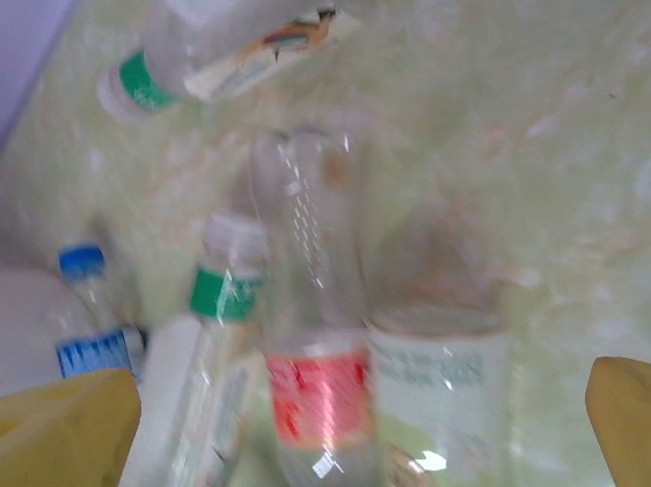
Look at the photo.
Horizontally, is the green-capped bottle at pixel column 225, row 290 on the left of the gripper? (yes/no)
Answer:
Yes
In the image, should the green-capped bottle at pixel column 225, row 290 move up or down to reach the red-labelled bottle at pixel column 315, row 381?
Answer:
Down
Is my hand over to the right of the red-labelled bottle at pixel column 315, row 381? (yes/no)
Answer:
Yes
